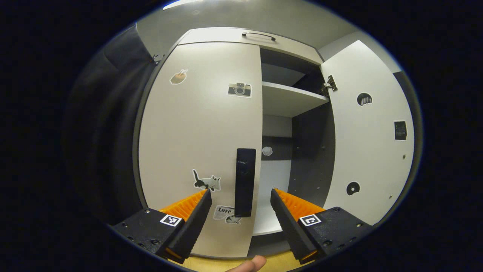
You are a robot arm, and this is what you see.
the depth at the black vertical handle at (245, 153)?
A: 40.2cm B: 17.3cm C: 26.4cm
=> B: 17.3cm
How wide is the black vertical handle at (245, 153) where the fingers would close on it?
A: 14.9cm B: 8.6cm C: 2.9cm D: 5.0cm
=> C: 2.9cm
